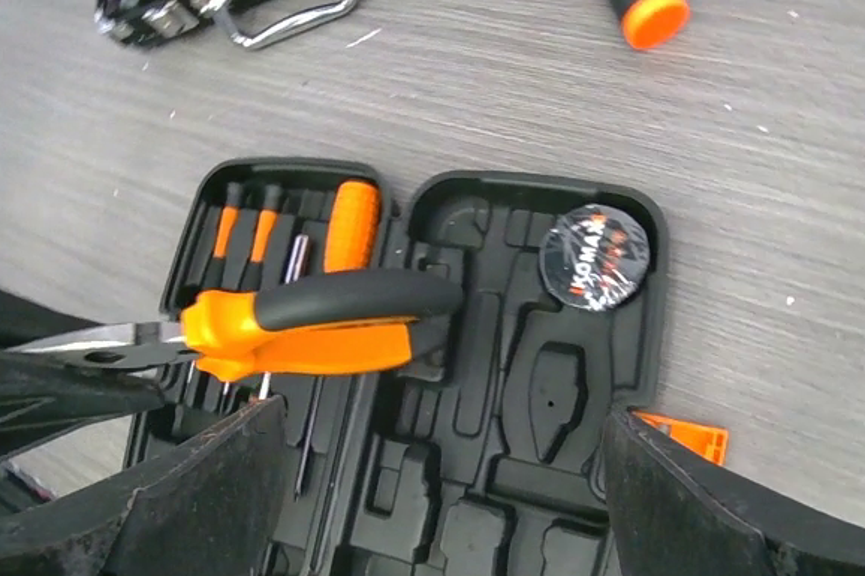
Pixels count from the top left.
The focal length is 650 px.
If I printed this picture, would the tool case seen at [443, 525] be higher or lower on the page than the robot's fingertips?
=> Lower
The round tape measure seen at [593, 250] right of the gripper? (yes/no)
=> Yes
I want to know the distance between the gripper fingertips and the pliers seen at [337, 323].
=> ~7.9 cm
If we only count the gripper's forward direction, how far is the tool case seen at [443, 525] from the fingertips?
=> ~6.2 cm
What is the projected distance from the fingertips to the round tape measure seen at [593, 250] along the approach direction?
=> ~16.0 cm
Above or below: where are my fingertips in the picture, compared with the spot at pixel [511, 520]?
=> Above
